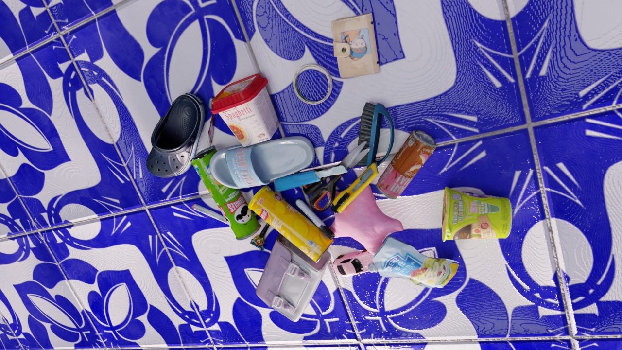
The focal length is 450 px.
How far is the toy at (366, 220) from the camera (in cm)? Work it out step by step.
Edges: (335, 237), (376, 202)
Physical size parallel to the image plane: about 11.9 cm
Apparent size = sqrt((376 - 335)^2 + (237 - 202)^2) = 54 px
Distance = focal length * physical size / apparent size = 450 * 11.9 / 54 = 99.2 cm
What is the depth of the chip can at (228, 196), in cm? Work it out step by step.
Edges: (200, 151), (251, 236)
Physical size parallel to the image plane: about 24.3 cm
Apparent size = sqrt((251 - 200)^2 + (236 - 151)^2) = 99 px
Distance = focal length * physical size / apparent size = 450 * 24.3 / 99 = 110.5 cm
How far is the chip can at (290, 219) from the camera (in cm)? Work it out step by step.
Edges: (255, 194), (324, 251)
Physical size parallel to the image plane: about 21.5 cm
Apparent size = sqrt((324 - 255)^2 + (251 - 194)^2) = 89 px
Distance = focal length * physical size / apparent size = 450 * 21.5 / 89 = 108.7 cm
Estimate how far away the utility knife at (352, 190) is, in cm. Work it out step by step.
Edges: (332, 210), (376, 166)
Physical size parallel to the image plane: about 13.3 cm
Apparent size = sqrt((376 - 332)^2 + (210 - 166)^2) = 62 px
Distance = focal length * physical size / apparent size = 450 * 13.3 / 62 = 96.5 cm
